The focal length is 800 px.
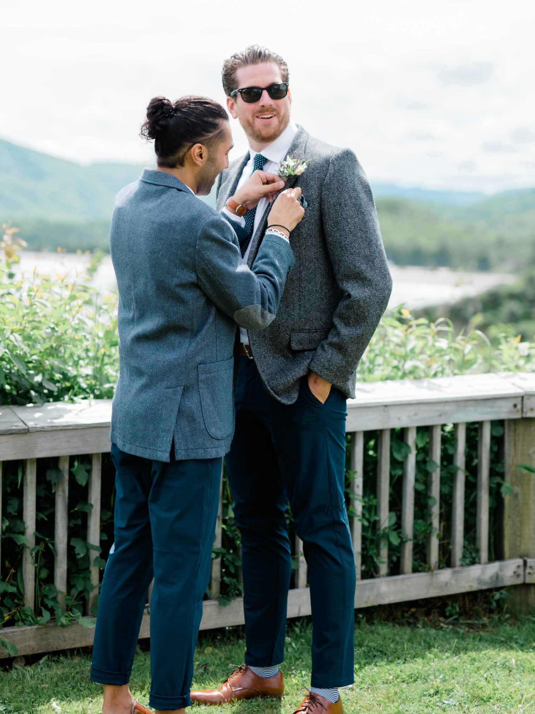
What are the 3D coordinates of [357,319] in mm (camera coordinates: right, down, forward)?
(267, -113, 2394)

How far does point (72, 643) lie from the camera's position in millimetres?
2947

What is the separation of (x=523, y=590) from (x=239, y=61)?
101 inches

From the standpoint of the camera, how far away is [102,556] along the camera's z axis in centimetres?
304

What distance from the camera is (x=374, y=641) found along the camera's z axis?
318 cm

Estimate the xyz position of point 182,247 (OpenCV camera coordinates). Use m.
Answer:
(-0.21, -0.28, 2.02)

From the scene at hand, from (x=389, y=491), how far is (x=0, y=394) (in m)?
1.67

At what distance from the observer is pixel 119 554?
2.30 metres

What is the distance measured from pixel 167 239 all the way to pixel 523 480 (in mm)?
2238

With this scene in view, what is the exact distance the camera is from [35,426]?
2771mm

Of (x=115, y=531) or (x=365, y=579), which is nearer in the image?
(x=115, y=531)

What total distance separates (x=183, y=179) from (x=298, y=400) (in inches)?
29.4

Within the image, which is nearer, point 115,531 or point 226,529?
point 115,531

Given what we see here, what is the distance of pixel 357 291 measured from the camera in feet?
7.79

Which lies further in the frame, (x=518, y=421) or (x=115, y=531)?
(x=518, y=421)

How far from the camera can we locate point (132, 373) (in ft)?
7.13

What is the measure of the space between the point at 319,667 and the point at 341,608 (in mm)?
195

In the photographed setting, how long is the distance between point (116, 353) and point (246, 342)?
117 cm

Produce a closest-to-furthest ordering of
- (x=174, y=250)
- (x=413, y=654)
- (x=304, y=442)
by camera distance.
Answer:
1. (x=174, y=250)
2. (x=304, y=442)
3. (x=413, y=654)

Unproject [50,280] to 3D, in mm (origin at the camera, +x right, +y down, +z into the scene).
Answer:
(-961, -339, 3517)

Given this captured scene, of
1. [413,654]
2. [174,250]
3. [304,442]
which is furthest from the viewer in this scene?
[413,654]

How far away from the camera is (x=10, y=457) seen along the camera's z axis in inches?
108

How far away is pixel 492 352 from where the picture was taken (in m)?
4.49
